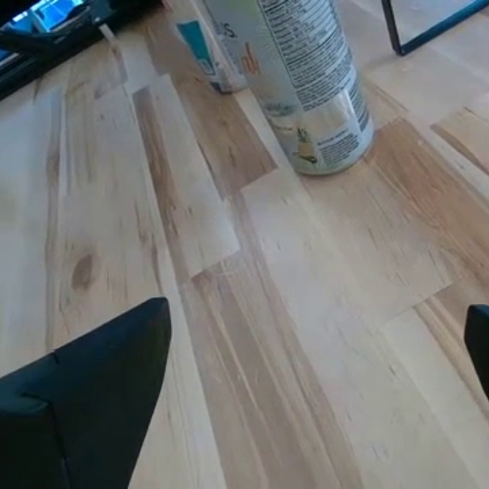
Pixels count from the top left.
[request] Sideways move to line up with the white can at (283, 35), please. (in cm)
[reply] left 1.2 centimeters
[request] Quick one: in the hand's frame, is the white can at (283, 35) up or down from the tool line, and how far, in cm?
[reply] up 7.5 centimeters
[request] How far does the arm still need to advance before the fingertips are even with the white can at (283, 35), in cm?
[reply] around 12.6 centimeters
